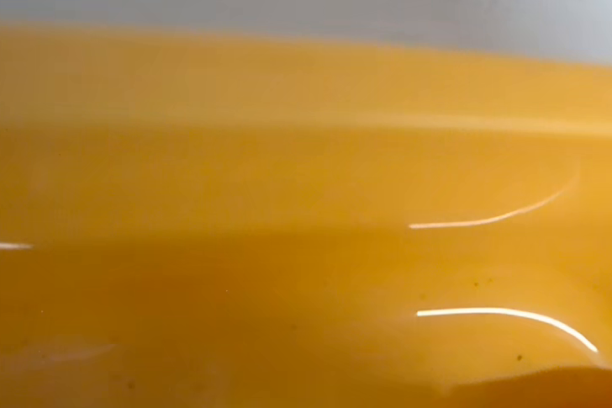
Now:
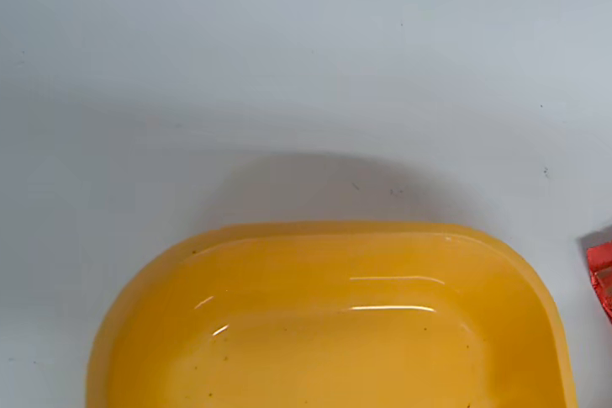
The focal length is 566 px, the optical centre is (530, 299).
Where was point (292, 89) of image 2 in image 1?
out of view
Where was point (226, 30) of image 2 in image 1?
out of view
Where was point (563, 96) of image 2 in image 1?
out of view
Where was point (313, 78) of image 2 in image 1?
out of view
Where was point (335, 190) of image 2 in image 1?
out of view
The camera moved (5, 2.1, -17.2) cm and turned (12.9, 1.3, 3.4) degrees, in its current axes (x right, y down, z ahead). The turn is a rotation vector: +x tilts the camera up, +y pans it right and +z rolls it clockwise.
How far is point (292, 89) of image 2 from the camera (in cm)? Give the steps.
Match in image 1: out of view, so can't triangulate
Estimated depth ≈ 28.8 cm
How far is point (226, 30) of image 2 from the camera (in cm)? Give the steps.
Match in image 1: out of view, so can't triangulate
Estimated depth ≈ 28.2 cm
